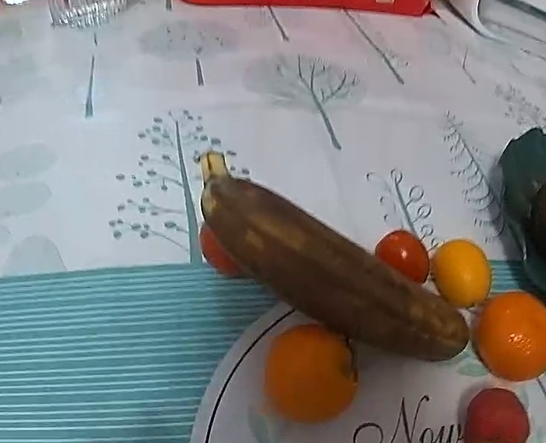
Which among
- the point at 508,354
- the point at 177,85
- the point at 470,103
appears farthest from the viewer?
the point at 470,103

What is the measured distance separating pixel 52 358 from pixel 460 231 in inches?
9.56

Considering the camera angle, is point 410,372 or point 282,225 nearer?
point 282,225

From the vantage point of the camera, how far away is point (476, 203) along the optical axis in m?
0.297

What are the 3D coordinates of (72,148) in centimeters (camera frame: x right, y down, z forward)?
(-12.7, -5.3, 28.2)

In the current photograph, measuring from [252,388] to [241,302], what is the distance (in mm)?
44

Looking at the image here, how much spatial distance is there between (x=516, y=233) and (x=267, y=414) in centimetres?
17.8

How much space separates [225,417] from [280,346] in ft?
0.140

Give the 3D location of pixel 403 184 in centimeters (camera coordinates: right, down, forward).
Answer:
(8.4, -2.7, 29.5)

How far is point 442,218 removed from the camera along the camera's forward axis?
11.07 inches

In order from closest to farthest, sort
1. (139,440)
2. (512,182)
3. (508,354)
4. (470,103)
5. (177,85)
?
(139,440), (508,354), (512,182), (177,85), (470,103)

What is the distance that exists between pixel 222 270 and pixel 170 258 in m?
0.030

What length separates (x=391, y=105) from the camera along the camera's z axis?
0.354 metres

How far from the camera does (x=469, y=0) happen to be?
0.474 m

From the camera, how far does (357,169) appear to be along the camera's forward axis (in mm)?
296

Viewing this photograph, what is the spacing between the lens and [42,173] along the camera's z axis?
0.265m

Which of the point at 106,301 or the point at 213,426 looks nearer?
the point at 213,426

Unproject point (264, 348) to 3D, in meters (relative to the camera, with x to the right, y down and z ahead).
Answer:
(-0.004, 0.058, 0.208)

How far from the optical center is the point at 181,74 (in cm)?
34.7

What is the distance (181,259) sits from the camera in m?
0.234

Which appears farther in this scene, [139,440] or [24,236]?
[24,236]

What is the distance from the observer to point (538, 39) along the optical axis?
50.4 cm

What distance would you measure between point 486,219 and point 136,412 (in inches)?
9.65
